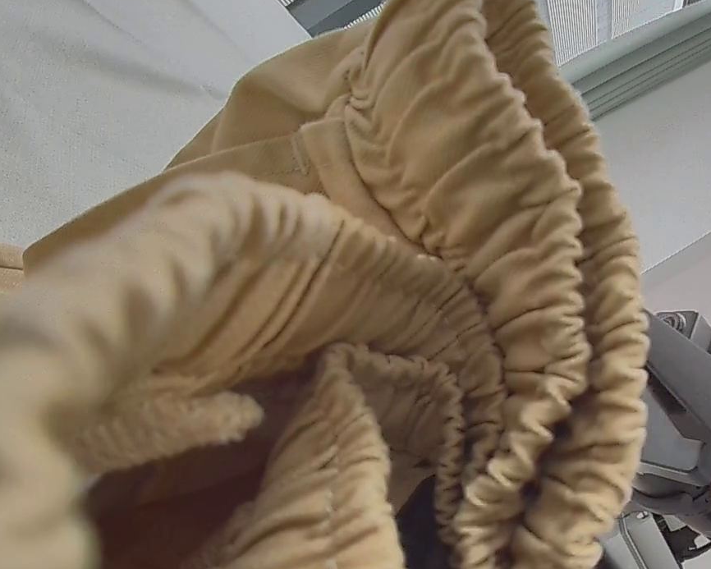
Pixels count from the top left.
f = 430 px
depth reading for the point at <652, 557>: 152 cm.
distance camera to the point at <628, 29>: 141 cm.
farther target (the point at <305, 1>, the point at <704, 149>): The point at <704, 149>.
